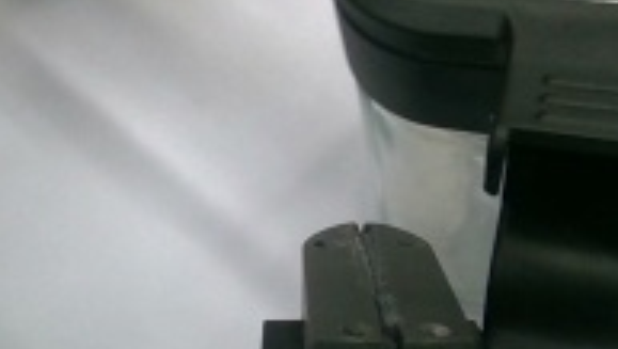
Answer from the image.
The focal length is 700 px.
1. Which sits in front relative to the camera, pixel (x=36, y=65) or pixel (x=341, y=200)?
pixel (x=341, y=200)
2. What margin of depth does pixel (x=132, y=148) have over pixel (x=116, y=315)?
approximately 2.6cm
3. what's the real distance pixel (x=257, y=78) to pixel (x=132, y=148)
approximately 3.9cm
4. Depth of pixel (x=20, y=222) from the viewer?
approximately 18.6cm
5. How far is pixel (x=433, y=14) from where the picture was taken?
approximately 9.5cm
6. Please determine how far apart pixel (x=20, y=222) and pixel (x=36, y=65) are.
approximately 5.4cm
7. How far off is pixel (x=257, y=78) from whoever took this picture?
approximately 19.6cm
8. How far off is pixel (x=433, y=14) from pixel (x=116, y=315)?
approximately 11.0cm
